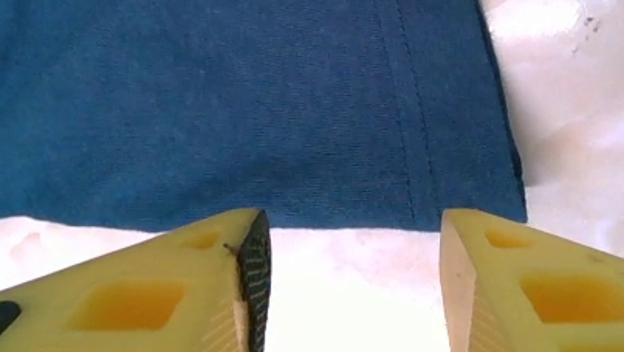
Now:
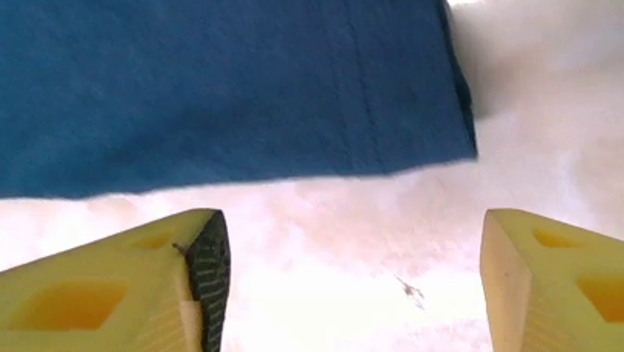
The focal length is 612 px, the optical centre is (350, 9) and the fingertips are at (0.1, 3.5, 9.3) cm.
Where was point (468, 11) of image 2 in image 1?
[522, 91]
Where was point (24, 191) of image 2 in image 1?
[99, 221]
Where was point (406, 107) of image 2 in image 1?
[465, 171]
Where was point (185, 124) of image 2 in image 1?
[259, 171]
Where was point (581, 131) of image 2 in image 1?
[618, 202]
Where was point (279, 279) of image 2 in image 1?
[336, 317]
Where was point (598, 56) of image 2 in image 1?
out of view
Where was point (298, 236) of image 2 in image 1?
[356, 279]
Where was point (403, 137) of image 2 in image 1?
[462, 197]
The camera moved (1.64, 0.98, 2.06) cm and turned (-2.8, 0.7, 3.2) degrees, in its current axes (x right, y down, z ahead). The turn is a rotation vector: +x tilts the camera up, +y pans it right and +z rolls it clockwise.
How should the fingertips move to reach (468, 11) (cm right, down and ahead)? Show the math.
Same point in image 1: (522, 91)
Lens distortion: small
Corrected for the turn = (522, 91) rotated by (2.8, -0.7, -3.2) degrees = (517, 51)
Shift in x = 517 - 468 = 49 px
Pixels from centre = 517 - 350 = 167 px
Depth = (focal length * move right - pixels from centre * move ahead) / shift = (612 * 1.64 - 167 * 2.06) / 49 = (1003.68 - 344.02) / 49 = 659.66 / 49 = 13.5 cm
Right of the camera = (x - centre x) * depth / focal length = (468 - 350) * 13.5 / 612 = 2.6 cm
Down from the camera = (y - centre y) * depth / focal length = (11 - 9) * 13.5 / 612 = 0.0 cm
Offset = (right, down, depth) - fingertips = (2.6, 0.0, 13.5) - (0.1, 3.5, 9.3) = (2.5, -3.5, 4.2) cm
Between the fingers? no
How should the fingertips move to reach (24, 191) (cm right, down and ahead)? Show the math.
Same point in image 1: (99, 221)
Lens distortion: small
Corrected for the turn = (99, 221) rotated by (2.8, -0.7, -3.2) degrees = (106, 203)
Shift in x = 106 - 24 = 82 px
Pixels from centre = 106 - 350 = -244 px
Depth = (focal length * move right - pixels from centre * move ahead) / shift = (612 * 1.64 - (-244) * 2.06) / 82 = (1003.68 - (-502.64)) / 82 = 1506.32 / 82 = 18.4 cm
Right of the camera ≈ -10.0 cm
Down from the camera ≈ 5.5 cm
Offset = (right, down, depth) - fingertips = (-10.0, 5.5, 18.4) - (0.1, 3.5, 9.3) = (-10.1, 2.0, 9.1) cm
Between the fingers? no
